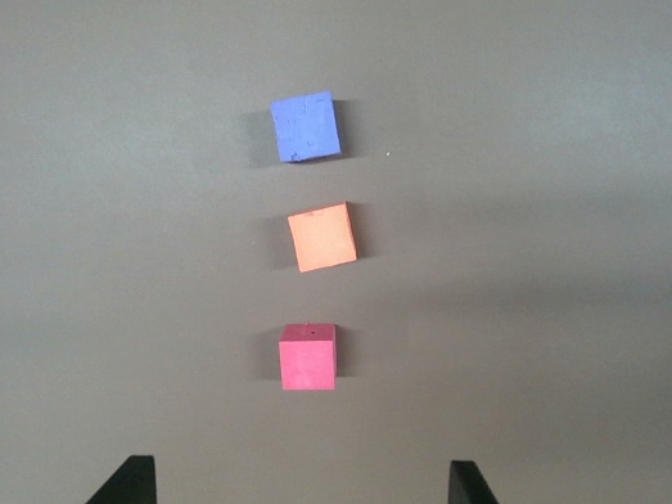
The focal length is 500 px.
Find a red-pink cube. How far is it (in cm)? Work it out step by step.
Position in the image: (307, 356)
Edge pixels: (307, 324), (307, 390)
Size in the image = 390 − 324 = 66 px
Actual size ≈ 7.8 cm
Depth = focal length × actual size ÷ size in the image = 500 × 7.8 ÷ 66 = 59.1 cm
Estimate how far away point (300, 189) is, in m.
0.568
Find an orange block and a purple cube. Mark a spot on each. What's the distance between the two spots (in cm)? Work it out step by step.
Orange block: at (324, 237), depth ≈ 52.2 cm
Purple cube: at (306, 126), depth ≈ 49.4 cm
Difference in the image plane ≈ 10.8 cm
Depth difference = 52.2 − 49.4 = 2.8 cm
Straight-line distance = √(difference in the image plane² + depth difference²) = √(10.8² + 2.8²) = 11.2 cm
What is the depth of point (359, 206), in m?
0.571
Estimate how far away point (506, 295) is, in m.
0.590
